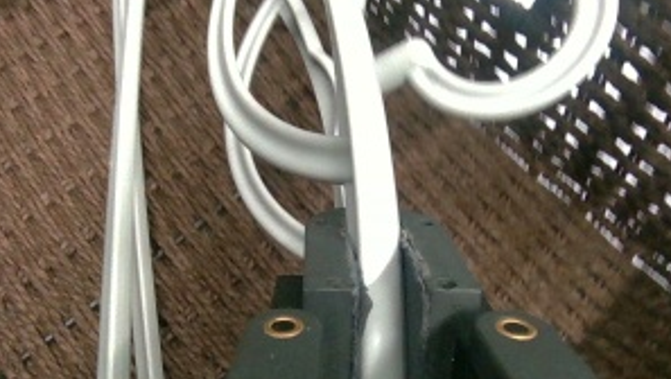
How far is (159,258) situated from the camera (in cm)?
20.0

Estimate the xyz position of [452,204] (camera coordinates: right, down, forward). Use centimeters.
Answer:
(5.2, 0.7, 21.9)

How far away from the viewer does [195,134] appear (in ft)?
0.737

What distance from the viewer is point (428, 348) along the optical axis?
7.5 cm

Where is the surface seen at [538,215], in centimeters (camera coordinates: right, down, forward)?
(9.0, 1.2, 21.9)

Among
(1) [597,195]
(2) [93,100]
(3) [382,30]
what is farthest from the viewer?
(3) [382,30]

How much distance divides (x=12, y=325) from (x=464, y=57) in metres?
0.217

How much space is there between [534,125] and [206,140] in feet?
0.473

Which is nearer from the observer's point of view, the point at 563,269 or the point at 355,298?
the point at 355,298

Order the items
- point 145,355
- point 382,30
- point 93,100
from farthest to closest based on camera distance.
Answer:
point 382,30, point 93,100, point 145,355

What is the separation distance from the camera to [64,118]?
22.5 centimetres

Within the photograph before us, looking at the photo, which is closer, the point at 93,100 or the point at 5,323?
the point at 5,323

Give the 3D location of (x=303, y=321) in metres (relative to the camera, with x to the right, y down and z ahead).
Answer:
(-0.005, 0.020, 0.072)

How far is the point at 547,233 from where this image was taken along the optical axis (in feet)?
0.706

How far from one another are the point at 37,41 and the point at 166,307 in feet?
0.502

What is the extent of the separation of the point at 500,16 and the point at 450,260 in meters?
0.143

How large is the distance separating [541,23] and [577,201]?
8.1cm

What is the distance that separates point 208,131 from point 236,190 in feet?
0.107

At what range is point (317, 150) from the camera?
111 millimetres

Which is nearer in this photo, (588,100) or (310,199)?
(588,100)

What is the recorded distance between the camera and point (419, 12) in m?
0.228

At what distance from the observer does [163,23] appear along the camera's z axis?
0.251 metres

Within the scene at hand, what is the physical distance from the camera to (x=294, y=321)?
0.236 ft
